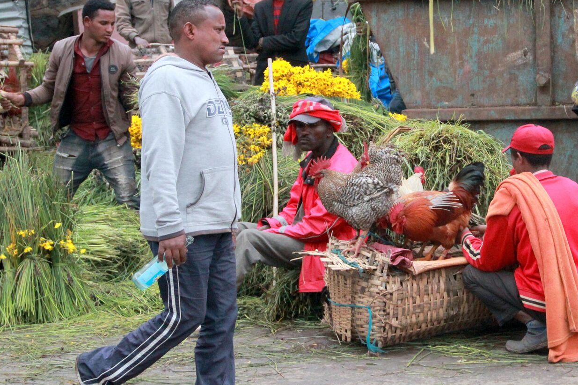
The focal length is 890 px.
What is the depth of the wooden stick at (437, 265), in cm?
507.0
